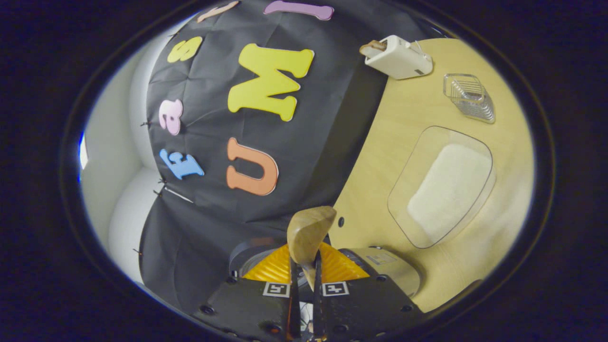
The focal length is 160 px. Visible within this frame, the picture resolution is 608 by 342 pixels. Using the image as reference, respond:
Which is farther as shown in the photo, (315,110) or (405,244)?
(315,110)

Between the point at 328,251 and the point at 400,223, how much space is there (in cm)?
37.2

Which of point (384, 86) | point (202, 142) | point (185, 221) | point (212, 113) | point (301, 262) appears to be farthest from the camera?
point (185, 221)

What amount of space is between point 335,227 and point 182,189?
3.442 feet

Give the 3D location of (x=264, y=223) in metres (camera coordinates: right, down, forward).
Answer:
(-0.253, 0.341, 0.879)

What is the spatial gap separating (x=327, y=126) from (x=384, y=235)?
1.674 feet

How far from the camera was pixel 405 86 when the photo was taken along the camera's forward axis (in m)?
0.39

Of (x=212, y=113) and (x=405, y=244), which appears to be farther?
(x=212, y=113)

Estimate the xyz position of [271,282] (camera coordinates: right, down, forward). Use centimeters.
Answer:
(-1.9, 6.7, 6.2)

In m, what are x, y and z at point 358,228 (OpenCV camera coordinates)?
(0.215, 0.246, 0.561)

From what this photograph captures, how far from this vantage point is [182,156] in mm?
704

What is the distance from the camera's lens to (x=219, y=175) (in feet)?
2.51

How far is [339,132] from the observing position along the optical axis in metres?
0.60

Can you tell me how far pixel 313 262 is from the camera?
3.76 inches

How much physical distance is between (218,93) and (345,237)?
3.108 ft

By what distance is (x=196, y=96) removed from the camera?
0.49 metres

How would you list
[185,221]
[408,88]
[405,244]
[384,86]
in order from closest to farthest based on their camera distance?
1. [405,244]
2. [408,88]
3. [384,86]
4. [185,221]

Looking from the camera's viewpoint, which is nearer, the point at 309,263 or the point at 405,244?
the point at 309,263

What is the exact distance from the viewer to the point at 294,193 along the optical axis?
78.2 centimetres

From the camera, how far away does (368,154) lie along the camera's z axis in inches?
24.75

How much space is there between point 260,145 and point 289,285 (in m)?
0.67

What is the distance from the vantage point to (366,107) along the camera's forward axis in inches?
21.15

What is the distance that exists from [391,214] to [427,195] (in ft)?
0.50
